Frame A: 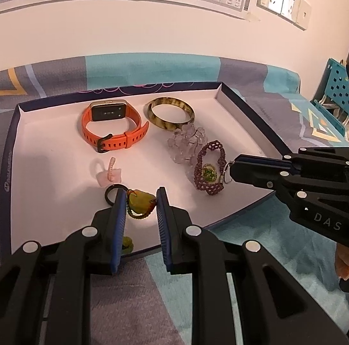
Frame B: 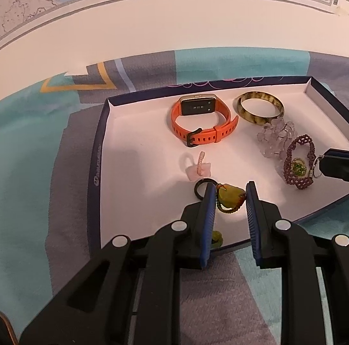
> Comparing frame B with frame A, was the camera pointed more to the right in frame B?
no
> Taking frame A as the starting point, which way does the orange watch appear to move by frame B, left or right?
right
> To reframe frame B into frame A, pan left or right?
right
